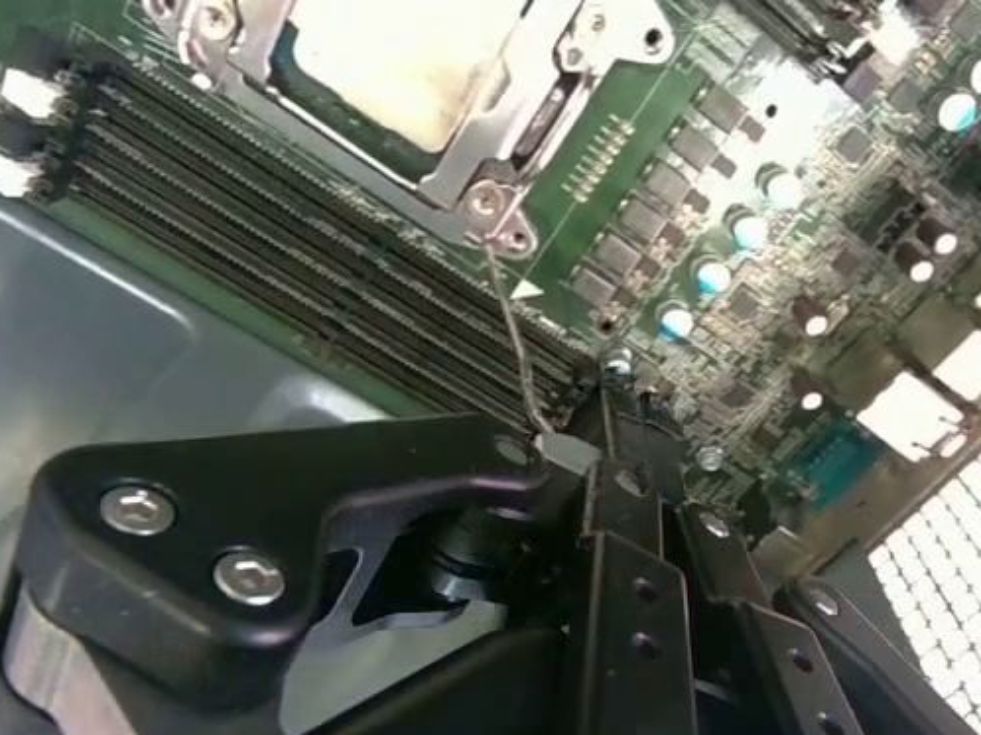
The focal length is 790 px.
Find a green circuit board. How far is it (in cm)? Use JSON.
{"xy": [863, 142], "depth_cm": 18.6}
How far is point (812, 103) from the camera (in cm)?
18.2
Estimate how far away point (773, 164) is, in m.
0.19
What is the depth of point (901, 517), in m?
0.20
